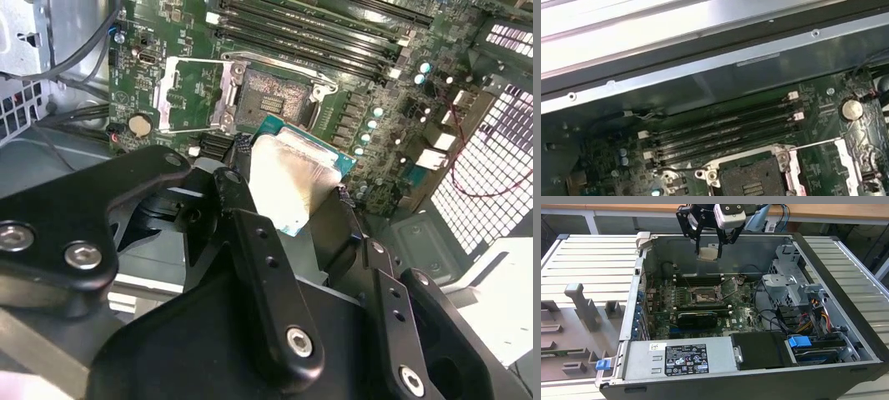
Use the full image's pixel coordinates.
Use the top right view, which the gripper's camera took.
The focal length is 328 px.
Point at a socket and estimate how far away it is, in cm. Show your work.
Position in the image: (751, 180)
Opposite edges: (721, 191), (781, 178)
Span in pixels = sqrt((781 - 721)^2 + (191 - 178)^2) = 61 px
Physical span ≈ 5.9 cm
Distance from the camera = focal length * physical span / span in pixels = 328 * 5.9 / 61 = 31.7 cm
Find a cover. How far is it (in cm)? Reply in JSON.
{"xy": [846, 171], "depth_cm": 31.9}
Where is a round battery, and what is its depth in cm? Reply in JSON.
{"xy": [851, 107], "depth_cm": 31.8}
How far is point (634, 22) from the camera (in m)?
0.356
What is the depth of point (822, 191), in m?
0.318
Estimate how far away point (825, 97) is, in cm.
32.5
